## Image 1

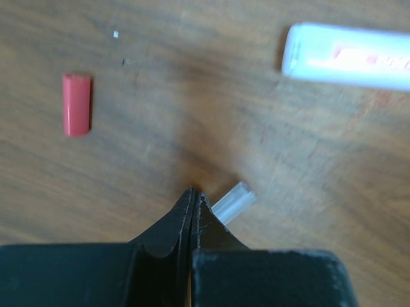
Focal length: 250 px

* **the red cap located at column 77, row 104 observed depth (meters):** 0.13
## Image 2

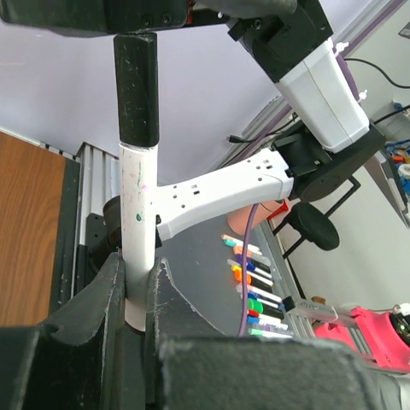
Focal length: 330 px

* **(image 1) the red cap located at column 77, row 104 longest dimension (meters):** 0.03
